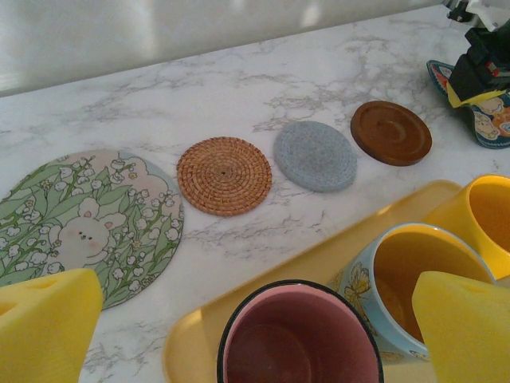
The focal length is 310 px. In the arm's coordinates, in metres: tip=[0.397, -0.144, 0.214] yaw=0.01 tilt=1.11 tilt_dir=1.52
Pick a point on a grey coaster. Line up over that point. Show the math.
Grey coaster: at (316, 155)
Going straight down, the gripper lands at: (237, 332)
Error right in the image ≈ 0.095 m
Error up in the image ≈ 0.222 m
Image right, in the arm's axes = (cos(yaw), sin(yaw)) = (cos(0.01), sin(0.01)) = (1.000, 0.010)
Image up, in the arm's axes = (-sin(yaw), cos(yaw)) = (-0.010, 1.000)
Move = error right × image right + error up × image up = 0.095 × (1.000, 0.010) + 0.222 × (-0.010, 1.000) = (0.093, 0.223) m
Target = tip + move = (0.397, -0.144) + (0.093, 0.223) = (0.490, 0.079) m
Length of the move = √(0.093² + 0.223²) = 0.242 m
Lined up already (within 0.02 m)? 0.242 ≥ 0.02, so no
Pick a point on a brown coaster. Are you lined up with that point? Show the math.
Brown coaster: at (390, 133)
Going straight down, the gripper lands at: (237, 332)
Error right in the image ≈ 0.203 m
Error up in the image ≈ 0.273 m
Image right, in the arm's axes = (cos(yaw), sin(yaw)) = (cos(0.01), sin(0.01)) = (1.000, 0.010)
Image up, in the arm's axes = (-sin(yaw), cos(yaw)) = (-0.010, 1.000)
Move = error right × image right + error up × image up = 0.203 × (1.000, 0.010) + 0.273 × (-0.010, 1.000) = (0.200, 0.275) m
Target = tip + move = (0.397, -0.144) + (0.200, 0.275) = (0.597, 0.131) m
Length of the move = √(0.200² + 0.275²) = 0.340 m
Lined up (within 0.02 m)? 0.340 ≥ 0.02, so no
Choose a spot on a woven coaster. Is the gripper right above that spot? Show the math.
Woven coaster: at (224, 176)
Going straight down, the gripper lands at: (237, 332)
Error right in the image ≈ -0.015 m
Error up in the image ≈ 0.180 m
Image right, in the arm's axes = (cos(yaw), sin(yaw)) = (cos(0.01), sin(0.01)) = (1.000, 0.010)
Image up, in the arm's axes = (-sin(yaw), cos(yaw)) = (-0.010, 1.000)
Move = error right × image right + error up × image up = -0.015 × (1.000, 0.010) + 0.180 × (-0.010, 1.000) = (-0.017, 0.180) m
Target = tip + move = (0.397, -0.144) + (-0.017, 0.180) = (0.380, 0.036) m
Length of the move = √((-0.017)² + 0.180²) = 0.181 m
Lined up (within 0.02 m)? 0.181 ≥ 0.02, so no
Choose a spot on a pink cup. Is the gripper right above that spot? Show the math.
Pink cup: at (299, 344)
Going straight down, the gripper lands at: (237, 332)
Error right in the image ≈ 0.059 m
Error up in the image ≈ 0.009 m (measured parallel to the ground, though from here the point appears below the landing spot)
Image right, in the arm's axes = (cos(yaw), sin(yaw)) = (cos(0.01), sin(0.01)) = (1.000, 0.010)
Image up, in the arm's axes = (-sin(yaw), cos(yaw)) = (-0.010, 1.000)
Move = error right × image right + error up × image up = 0.059 × (1.000, 0.010) + 0.009 × (-0.010, 1.000) = (0.059, 0.010) m
Target = tip + move = (0.397, -0.144) + (0.059, 0.010) = (0.456, -0.134) m
Length of the move = √(0.059² + 0.010²) = 0.060 m
Lined up (within 0.02 m)? 0.060 ≥ 0.02, so no
